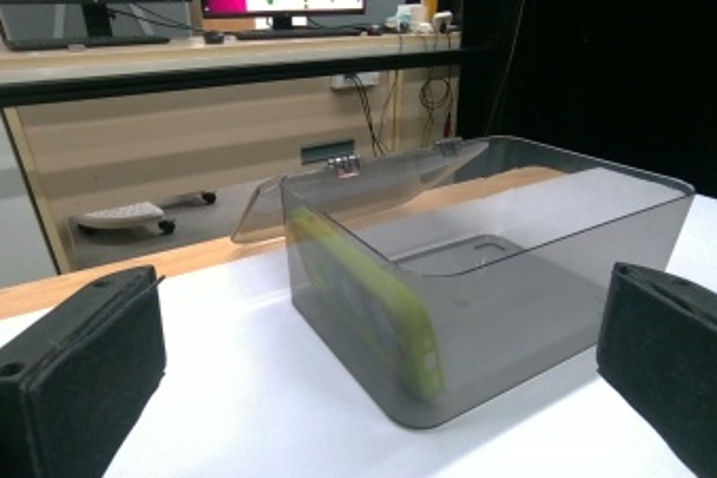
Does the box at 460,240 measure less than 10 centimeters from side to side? No.
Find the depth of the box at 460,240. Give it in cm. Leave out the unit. 44.5
